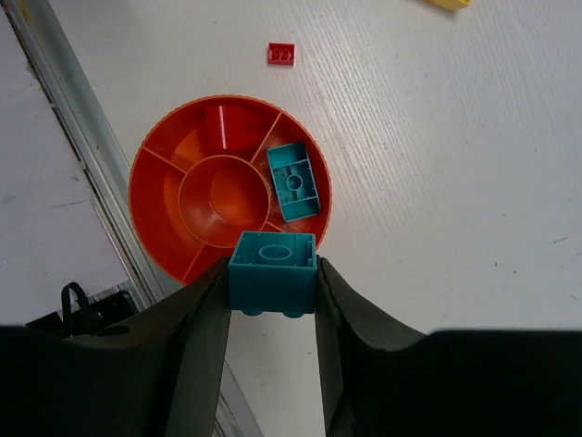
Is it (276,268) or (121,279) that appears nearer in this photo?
(276,268)

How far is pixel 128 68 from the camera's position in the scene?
13.49 inches

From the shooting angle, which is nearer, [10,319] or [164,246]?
[164,246]

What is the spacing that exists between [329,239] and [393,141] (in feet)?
0.375

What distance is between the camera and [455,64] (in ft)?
1.129

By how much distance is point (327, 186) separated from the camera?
26.9cm

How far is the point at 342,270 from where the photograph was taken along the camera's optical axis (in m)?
0.369

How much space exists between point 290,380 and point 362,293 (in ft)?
0.400

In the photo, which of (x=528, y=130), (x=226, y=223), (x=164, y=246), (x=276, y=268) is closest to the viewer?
(x=276, y=268)

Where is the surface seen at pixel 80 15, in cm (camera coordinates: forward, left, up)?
(33.7, 19.7, 19.0)

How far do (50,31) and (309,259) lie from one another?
36.2 cm

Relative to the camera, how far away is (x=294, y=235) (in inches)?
6.21

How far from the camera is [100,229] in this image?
357 mm

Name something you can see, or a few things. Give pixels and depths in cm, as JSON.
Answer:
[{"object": "small cyan studded plastic brick", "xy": [272, 263], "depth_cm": 13.8}, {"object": "round orange-red plastic tray", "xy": [161, 196], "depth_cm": 31.2}]

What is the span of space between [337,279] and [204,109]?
199 mm

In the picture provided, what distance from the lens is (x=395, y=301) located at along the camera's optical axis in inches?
14.71

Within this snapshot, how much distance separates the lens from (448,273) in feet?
1.215

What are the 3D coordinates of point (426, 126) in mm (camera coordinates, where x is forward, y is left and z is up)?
(351, -131, 89)
